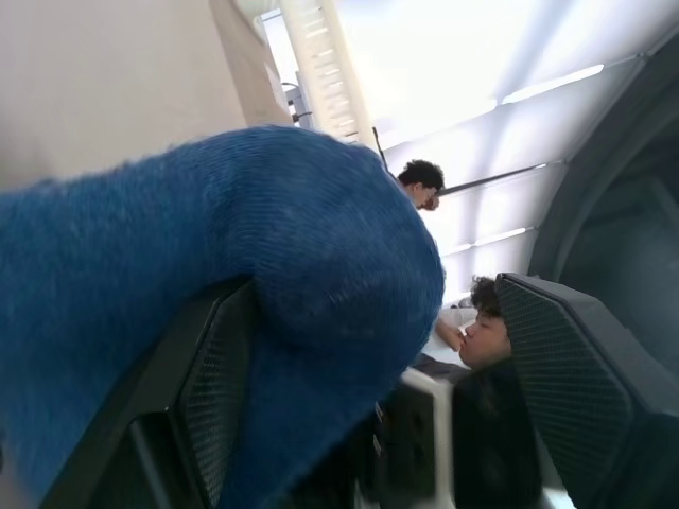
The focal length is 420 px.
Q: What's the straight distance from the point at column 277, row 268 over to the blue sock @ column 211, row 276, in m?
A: ~0.015 m
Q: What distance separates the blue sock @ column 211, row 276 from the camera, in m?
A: ~0.091 m
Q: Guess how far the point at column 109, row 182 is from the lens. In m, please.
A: ~0.088 m
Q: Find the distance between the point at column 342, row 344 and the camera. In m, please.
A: ~0.100 m
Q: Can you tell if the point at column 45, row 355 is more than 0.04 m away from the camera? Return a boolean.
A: true
